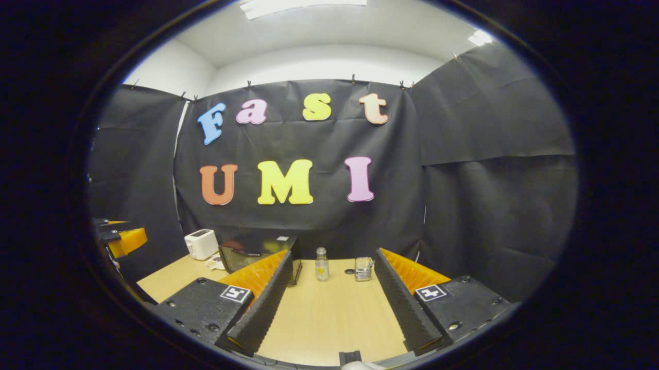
Q1. Guess how far point 212,144 is from the lens.
A1. 939 millimetres.

Q2. Distance between point 242,281 and point 433,292 please
A2. 121 millimetres.

Q3. How far is point 455,216 from where the picture was taken?
A3. 670 millimetres.

Q4. How far does the camera sit from point 433,292?
A4. 60 millimetres.

